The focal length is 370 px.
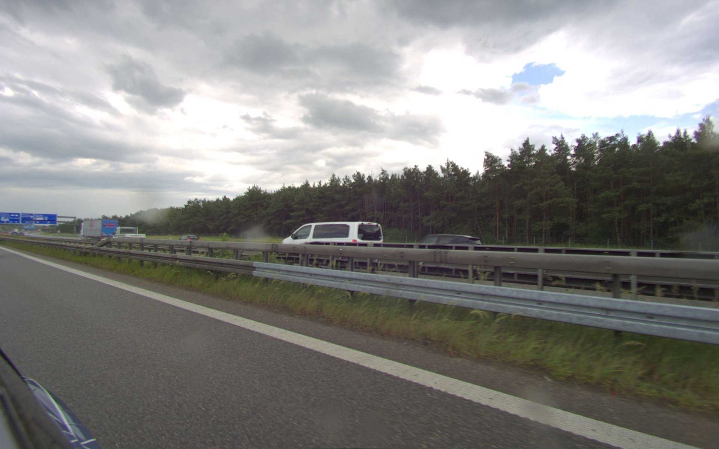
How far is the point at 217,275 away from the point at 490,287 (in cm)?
750

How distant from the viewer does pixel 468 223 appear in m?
51.3

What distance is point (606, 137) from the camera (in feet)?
158

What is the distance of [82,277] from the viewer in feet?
40.1

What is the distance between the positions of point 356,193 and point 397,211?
7768mm

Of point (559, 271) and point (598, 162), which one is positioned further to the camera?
point (598, 162)

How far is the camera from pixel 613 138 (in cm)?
4775

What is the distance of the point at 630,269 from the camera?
3.80m

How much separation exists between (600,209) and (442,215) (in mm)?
18609

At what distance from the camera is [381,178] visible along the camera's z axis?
217 ft

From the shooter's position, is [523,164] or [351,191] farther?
[351,191]

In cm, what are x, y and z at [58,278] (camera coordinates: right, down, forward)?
(-936, 170, 1184)

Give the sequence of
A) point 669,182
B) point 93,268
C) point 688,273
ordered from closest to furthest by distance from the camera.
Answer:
point 688,273 < point 93,268 < point 669,182

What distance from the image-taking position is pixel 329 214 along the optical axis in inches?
2645

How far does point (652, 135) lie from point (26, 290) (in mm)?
63471

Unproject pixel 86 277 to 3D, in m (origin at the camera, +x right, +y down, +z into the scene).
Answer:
(-8.73, 1.71, 12.20)

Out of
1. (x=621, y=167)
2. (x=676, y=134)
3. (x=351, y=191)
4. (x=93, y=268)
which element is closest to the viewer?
(x=93, y=268)

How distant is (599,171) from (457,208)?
1809 centimetres

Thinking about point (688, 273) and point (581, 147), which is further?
point (581, 147)

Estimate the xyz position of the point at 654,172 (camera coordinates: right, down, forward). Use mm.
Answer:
(32468, -5362, 40386)

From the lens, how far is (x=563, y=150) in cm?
5101

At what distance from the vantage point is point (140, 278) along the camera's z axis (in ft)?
37.1

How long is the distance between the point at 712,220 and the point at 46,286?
47.2 meters
